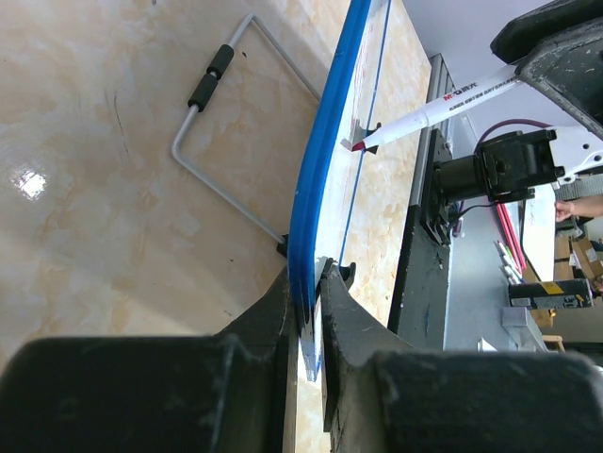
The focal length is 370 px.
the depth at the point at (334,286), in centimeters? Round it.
Close to 13 centimeters.
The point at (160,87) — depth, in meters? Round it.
It's about 0.21 meters away.
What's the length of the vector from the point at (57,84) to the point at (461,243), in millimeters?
Close to 594 millimeters.
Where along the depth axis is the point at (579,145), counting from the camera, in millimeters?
Roughly 433 millimeters from the viewpoint.
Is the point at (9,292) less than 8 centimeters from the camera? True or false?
false
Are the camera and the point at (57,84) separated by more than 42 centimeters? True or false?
false
